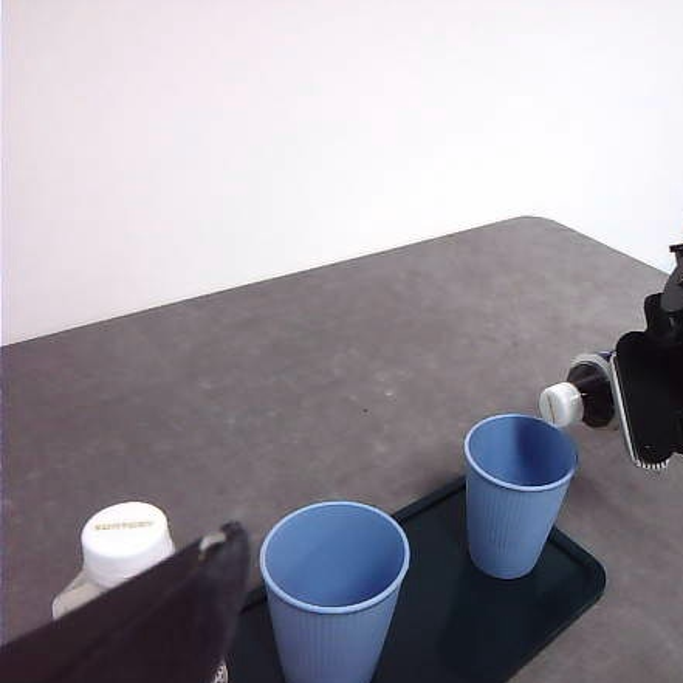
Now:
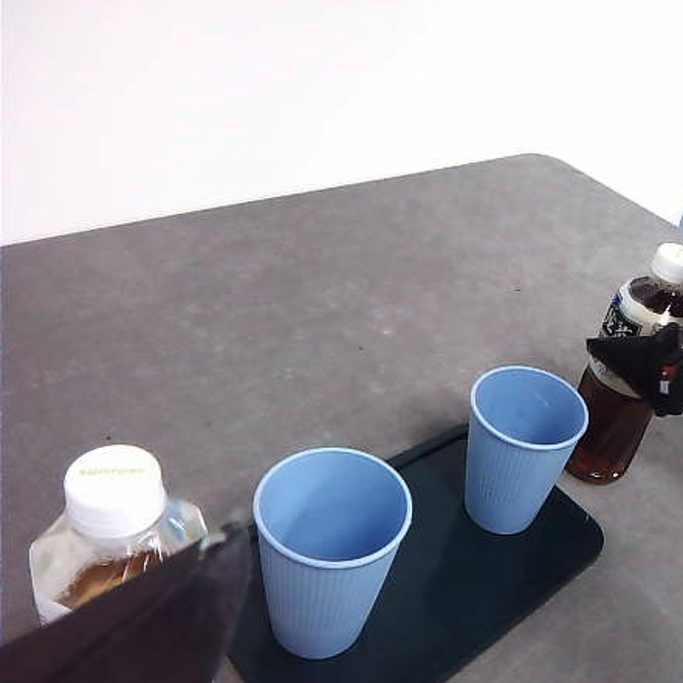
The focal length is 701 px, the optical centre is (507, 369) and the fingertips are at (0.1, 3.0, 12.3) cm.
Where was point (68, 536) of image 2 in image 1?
[87, 588]
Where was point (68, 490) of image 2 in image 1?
[85, 544]
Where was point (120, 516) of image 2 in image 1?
[131, 564]
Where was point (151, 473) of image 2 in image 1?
[158, 524]
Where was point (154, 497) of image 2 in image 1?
[162, 547]
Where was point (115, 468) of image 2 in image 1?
[125, 522]
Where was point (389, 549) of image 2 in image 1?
[390, 591]
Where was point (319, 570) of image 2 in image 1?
[325, 616]
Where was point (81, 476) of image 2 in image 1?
[96, 531]
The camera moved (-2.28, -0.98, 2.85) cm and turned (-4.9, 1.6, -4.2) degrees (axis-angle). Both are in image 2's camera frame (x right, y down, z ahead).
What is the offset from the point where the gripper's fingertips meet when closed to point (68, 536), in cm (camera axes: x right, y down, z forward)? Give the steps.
In image 1: (87, 588)
Lens distortion: small
With the camera's turn undone = (87, 588) rotated by (4.9, -1.6, 4.2) degrees = (56, 495)
Disparity in y = 495 - 536 = -41 px
Pixels from centre = 495 - 369 = 126 px
Depth = (focal length * move down - pixels from centre * move ahead) / disparity = (701 * (-0.98) - 126 * 2.85) / (-41) = (-686.98 - 359.1) / (-41) = -1046.08 / (-41) = 25.5 cm
Right of the camera = (x - centre x) * depth / focal length = (68 - 507) * 25.5 / 701 = -16.0 cm
Down from the camera = (y - centre y) * depth / focal length = (536 - 369) * 25.5 / 701 = 6.1 cm
From the fingertips = (right, down, depth) - fingertips = (-16.0, 6.1, 25.5) - (0.1, 3.0, 12.3) = (-16.1, 3.1, 13.2) cm
Would closing now pinch that exact spot? no
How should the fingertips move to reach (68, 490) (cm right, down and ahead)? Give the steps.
In image 1: (85, 544)
Lens distortion: small
With the camera's turn undone = (85, 544) rotated by (4.9, -1.6, 4.2) degrees = (55, 452)
Disparity in y = 452 - 490 = -38 px
Pixels from centre = 452 - 369 = 83 px
Depth = (focal length * move down - pixels from centre * move ahead) / disparity = (701 * (-0.98) - 83 * 2.85) / (-38) = (-686.98 - 236.55) / (-38) = -923.53 / (-38) = 24.3 cm
Right of the camera ~ -15.1 cm
Down from the camera ~ 4.1 cm
From the fingertips = (right, down, depth) - fingertips = (-15.1, 4.1, 24.3) - (0.1, 3.0, 12.3) = (-15.2, 1.1, 12.0) cm
Would closing now pinch that exact spot? no
